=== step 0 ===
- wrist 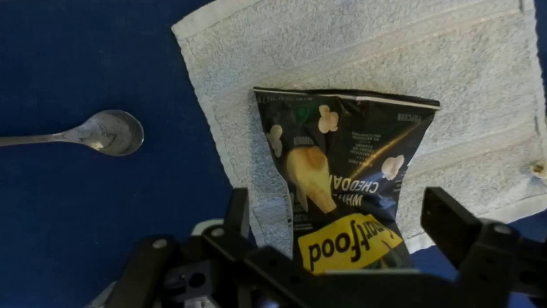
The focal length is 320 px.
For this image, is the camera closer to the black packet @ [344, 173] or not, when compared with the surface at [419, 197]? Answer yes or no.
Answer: Yes.
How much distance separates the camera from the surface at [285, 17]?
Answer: 8 in.
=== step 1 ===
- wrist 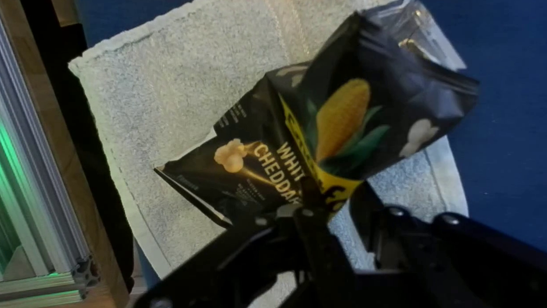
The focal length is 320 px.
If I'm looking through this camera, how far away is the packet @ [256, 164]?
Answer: 7 in.
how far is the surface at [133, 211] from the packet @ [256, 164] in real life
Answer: 4 in.
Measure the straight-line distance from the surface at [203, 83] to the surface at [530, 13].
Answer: 8 in.
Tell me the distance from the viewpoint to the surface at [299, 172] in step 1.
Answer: 7 in.
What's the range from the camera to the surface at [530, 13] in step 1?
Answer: 7 in.
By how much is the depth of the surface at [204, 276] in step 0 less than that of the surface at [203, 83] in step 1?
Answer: 4 in.
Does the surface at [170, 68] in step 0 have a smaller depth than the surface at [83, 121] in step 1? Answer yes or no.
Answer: Yes.
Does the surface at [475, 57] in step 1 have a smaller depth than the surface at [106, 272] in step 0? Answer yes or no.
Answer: Yes.
